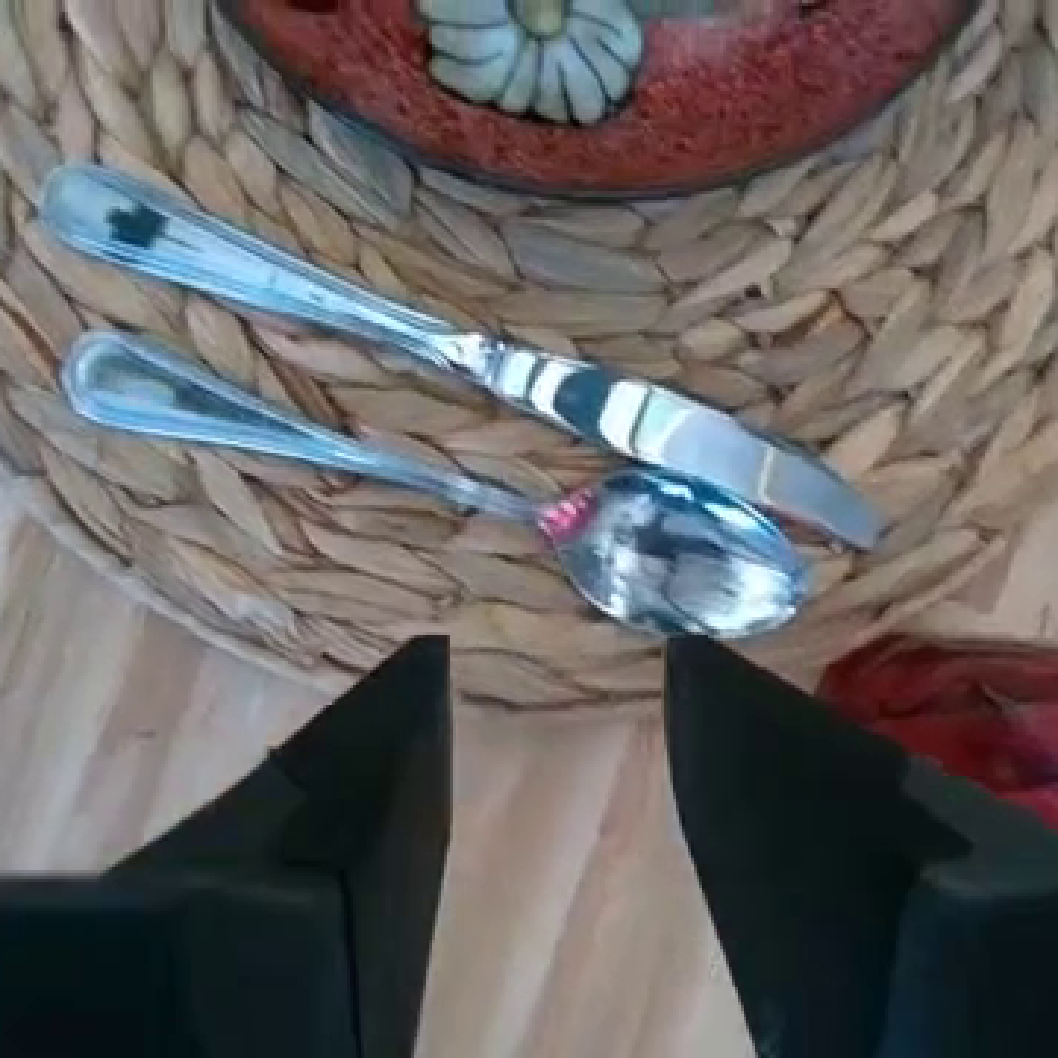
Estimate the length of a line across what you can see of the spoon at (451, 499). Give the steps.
Actual size ≈ 17.6 cm
Opposite edges: (68, 402), (806, 589)
Size in pixels = sqrt((806 - 68)^2 + (589 - 402)^2) = 761 px
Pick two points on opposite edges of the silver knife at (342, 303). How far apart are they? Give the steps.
Actual size ≈ 21.3 cm
Opposite edges: (42, 189), (869, 504)
Size in pixels = sqrt((869 - 42)^2 + (504 - 189)^2) = 885 px
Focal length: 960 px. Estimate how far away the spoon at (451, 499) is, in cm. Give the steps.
Distance from the camera = focal length * actual size / size in pixels = 960 * 17.6 / 761 = 22.2 cm
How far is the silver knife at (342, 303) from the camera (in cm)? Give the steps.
Distance from the camera = focal length * actual size / size in pixels = 960 * 21.3 / 885 = 23.1 cm
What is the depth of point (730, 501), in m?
0.225
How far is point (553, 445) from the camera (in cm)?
23.7
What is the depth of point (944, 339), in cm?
24.6
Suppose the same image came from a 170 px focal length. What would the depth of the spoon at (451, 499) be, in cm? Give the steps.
Distance from the camera = focal length * actual size / size in pixels = 170 * 17.6 / 761 = 3.9 cm
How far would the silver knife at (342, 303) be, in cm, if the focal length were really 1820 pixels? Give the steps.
Distance from the camera = focal length * actual size / size in pixels = 1820 * 21.3 / 885 = 43.8 cm
